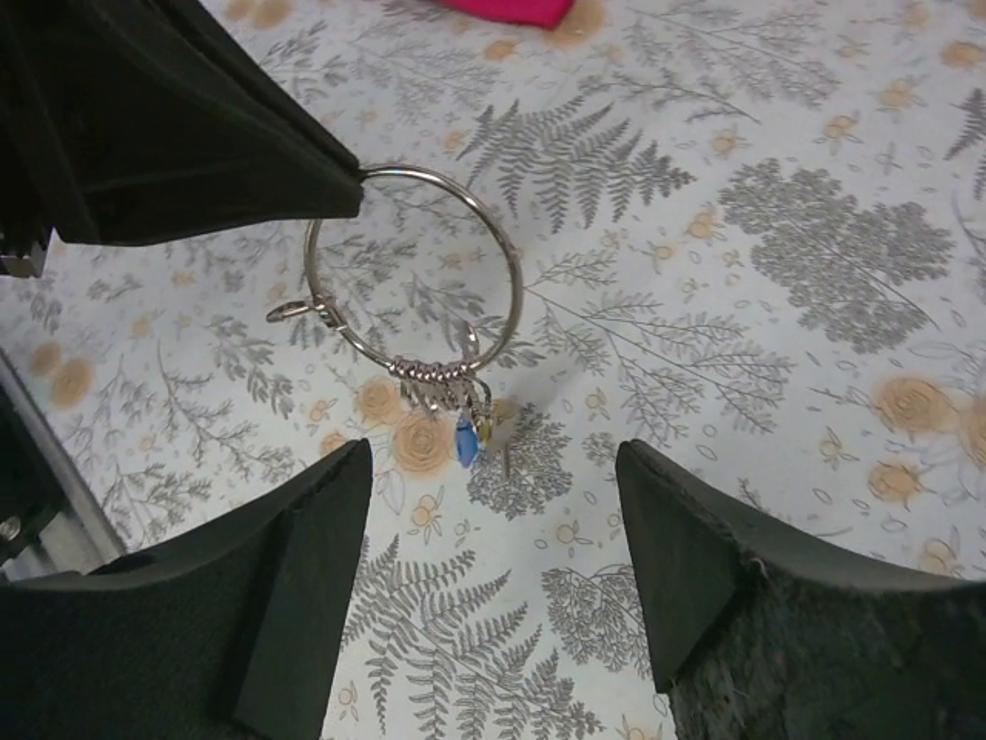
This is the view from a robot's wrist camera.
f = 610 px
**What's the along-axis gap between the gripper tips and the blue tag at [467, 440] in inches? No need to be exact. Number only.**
3

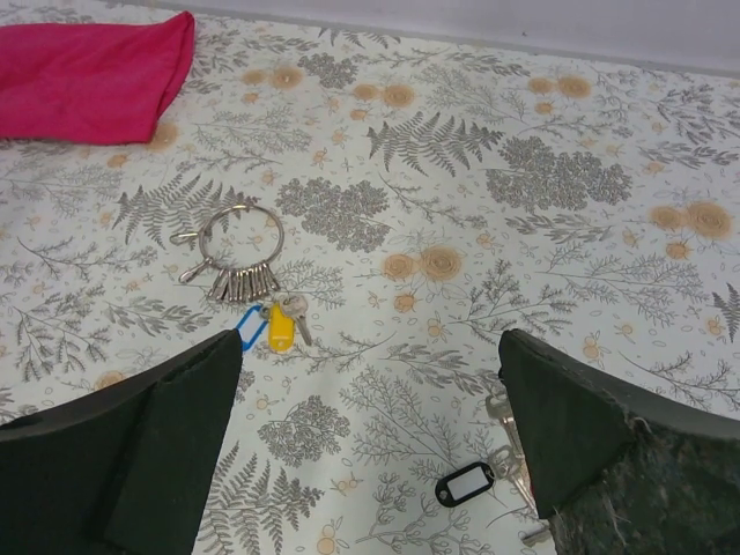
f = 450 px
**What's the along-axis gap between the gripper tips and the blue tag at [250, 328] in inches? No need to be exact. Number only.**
6

